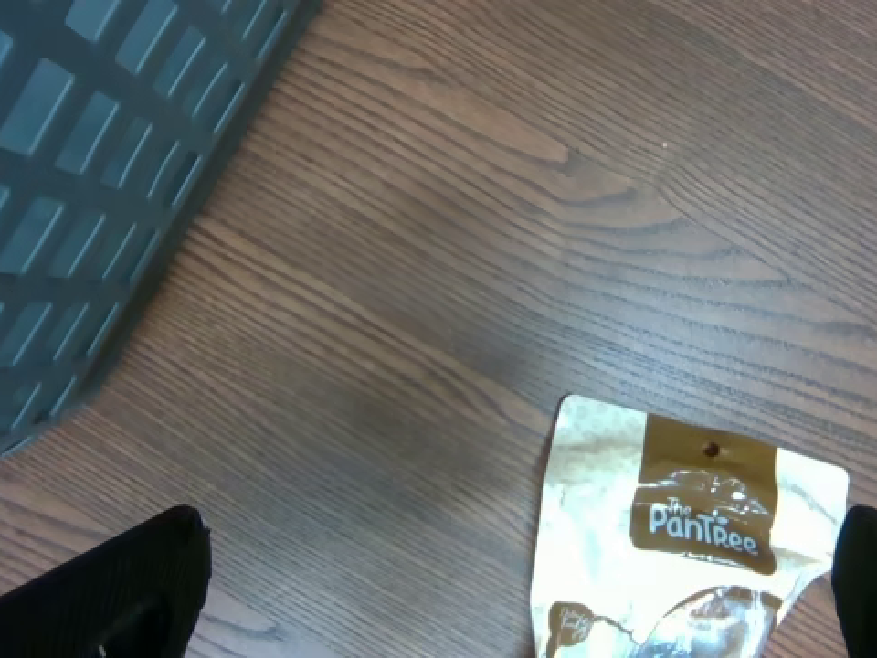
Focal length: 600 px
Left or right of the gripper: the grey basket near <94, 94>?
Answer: Left, no doubt.
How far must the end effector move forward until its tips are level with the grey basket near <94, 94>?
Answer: I'd say 114 mm.
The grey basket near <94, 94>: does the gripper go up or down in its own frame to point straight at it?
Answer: It's up in the gripper's frame.
